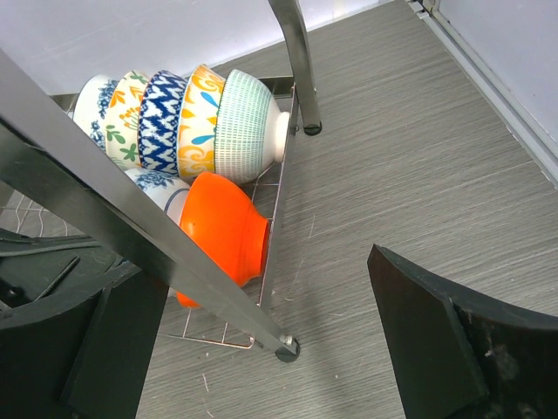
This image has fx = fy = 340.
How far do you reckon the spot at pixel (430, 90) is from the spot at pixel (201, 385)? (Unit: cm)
Roughly 41.3 centimeters in a straight line.

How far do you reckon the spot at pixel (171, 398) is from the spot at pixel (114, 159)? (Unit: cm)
Roughly 23.3 centimeters in a straight line.

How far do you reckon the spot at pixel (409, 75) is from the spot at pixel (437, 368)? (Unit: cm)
Roughly 42.4 centimeters in a straight line.

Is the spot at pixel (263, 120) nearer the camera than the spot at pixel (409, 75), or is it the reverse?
The spot at pixel (263, 120) is in front.

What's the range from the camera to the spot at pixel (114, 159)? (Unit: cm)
Somewhere near 32.9 centimeters.

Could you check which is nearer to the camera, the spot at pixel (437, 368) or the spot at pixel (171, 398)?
I'd say the spot at pixel (437, 368).

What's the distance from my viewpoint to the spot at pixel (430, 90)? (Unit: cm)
Roughly 41.3 centimeters.

